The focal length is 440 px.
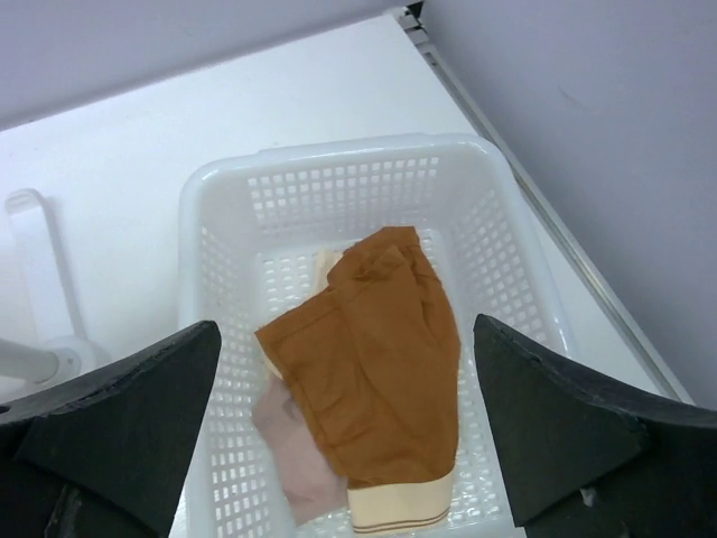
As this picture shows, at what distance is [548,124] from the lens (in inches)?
18.62

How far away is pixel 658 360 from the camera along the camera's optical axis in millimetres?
433

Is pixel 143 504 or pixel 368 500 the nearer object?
pixel 143 504

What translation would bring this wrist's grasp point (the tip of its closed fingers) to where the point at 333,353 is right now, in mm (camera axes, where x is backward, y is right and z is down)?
(-206, -17, 46)

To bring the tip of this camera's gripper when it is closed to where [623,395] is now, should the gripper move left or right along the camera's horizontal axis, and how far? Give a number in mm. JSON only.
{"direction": "right", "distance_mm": 54}

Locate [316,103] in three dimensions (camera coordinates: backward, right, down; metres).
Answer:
(-0.507, -0.051, -0.193)

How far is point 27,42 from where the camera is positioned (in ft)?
1.364

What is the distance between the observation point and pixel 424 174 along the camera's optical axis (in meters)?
0.391

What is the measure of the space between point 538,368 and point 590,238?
1.444ft

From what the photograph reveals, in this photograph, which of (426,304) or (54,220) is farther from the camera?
(54,220)

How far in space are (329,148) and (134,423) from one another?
0.298m

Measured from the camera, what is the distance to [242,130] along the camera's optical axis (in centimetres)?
48.6

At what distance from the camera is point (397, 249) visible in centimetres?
38.0

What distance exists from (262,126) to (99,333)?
0.269m

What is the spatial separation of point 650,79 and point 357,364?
33.5 cm

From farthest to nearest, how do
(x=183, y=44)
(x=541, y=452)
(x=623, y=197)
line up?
(x=183, y=44) > (x=623, y=197) > (x=541, y=452)

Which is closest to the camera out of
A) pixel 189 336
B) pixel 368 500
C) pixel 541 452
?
pixel 541 452

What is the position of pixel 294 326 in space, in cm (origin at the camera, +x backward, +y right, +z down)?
(-34.8, -5.2, 4.3)

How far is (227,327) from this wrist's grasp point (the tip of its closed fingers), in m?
0.219

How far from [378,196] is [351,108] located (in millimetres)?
162

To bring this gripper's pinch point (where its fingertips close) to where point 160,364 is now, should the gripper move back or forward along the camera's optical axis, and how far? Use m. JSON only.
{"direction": "back", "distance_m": 0.043}

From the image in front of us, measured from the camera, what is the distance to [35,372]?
1.055 feet

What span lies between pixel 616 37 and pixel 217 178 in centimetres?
35.3

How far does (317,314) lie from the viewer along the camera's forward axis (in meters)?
0.355

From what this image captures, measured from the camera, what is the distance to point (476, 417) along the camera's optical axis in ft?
1.260

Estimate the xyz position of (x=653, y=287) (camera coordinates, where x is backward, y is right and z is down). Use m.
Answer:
(-0.433, 0.290, 0.015)

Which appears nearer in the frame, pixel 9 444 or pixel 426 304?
pixel 9 444
